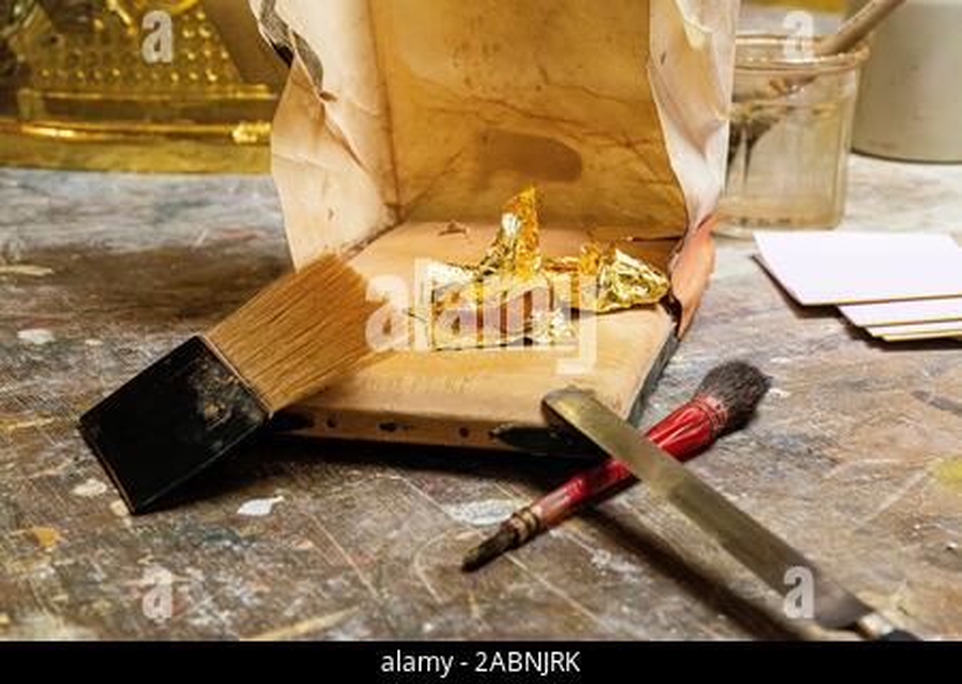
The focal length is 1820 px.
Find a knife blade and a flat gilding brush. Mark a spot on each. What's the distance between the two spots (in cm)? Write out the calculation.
Knife blade: pixel (721, 518), depth ≈ 57.8 cm
Flat gilding brush: pixel (231, 381), depth ≈ 64.6 cm
Offset across the image ≈ 17.0 cm
Depth offset = 64.6 − 57.8 = 6.8 cm
Total distance = √(offset across the image² + depth offset²) = √(17.0² + 6.8²) = 18.3 cm
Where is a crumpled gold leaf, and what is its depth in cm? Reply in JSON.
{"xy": [529, 287], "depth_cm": 72.8}
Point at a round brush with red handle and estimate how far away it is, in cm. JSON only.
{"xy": [668, 434], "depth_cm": 65.0}
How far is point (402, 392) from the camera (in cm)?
65.7
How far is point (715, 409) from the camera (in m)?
0.663
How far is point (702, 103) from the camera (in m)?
0.726
